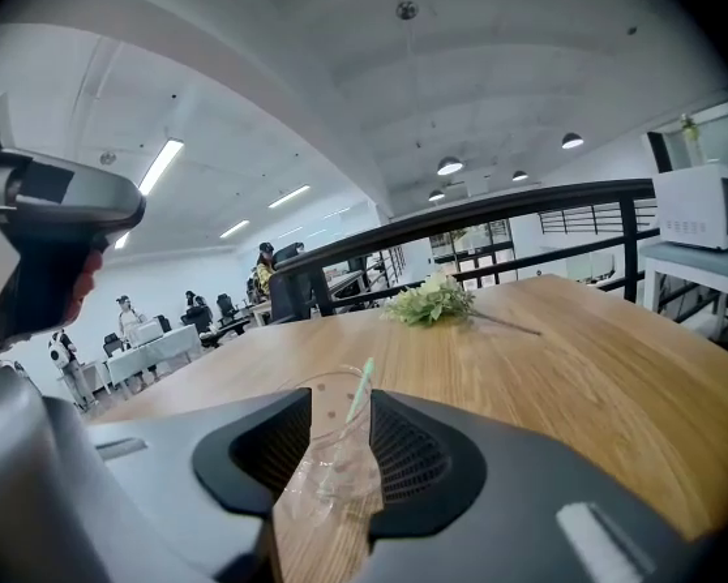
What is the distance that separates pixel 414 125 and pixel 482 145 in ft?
8.340

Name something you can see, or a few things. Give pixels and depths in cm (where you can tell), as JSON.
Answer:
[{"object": "cup", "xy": [333, 461]}, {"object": "black railing", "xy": [501, 213], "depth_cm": 59.4}]

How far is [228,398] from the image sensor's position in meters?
0.311

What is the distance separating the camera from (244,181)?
4067 mm

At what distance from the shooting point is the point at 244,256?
5937 mm

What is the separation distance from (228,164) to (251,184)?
1.102 meters

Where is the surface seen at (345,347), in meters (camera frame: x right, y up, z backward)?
(-0.042, -0.127, -0.433)

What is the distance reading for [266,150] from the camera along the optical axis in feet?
10.885

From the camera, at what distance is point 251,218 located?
17.933ft

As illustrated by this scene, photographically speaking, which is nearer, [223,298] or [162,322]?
[162,322]

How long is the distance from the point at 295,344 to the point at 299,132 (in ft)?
6.078

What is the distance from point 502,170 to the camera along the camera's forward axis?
5301mm

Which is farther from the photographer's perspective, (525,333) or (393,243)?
(393,243)

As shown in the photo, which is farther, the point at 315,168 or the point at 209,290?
the point at 209,290

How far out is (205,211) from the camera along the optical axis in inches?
176.91

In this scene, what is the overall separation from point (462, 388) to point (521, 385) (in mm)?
72

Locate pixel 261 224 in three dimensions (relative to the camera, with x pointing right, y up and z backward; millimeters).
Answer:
(-3163, 2124, -5545)

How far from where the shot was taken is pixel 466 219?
632 mm
